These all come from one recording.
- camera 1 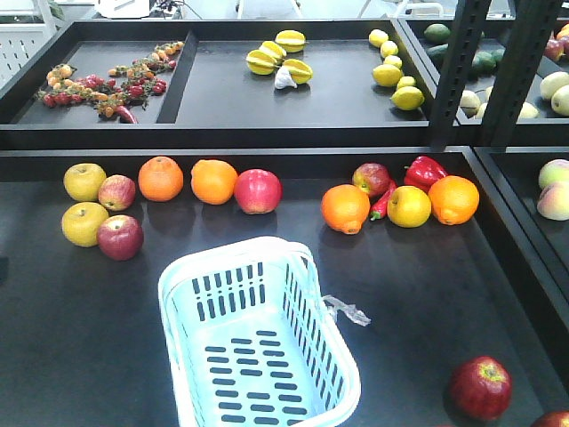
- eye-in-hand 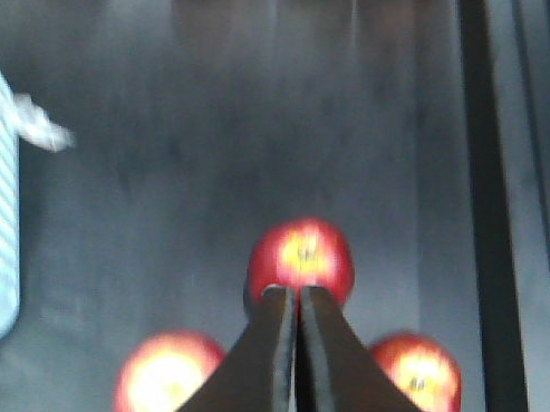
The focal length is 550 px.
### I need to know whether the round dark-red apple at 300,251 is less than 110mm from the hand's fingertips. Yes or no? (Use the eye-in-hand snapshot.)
no

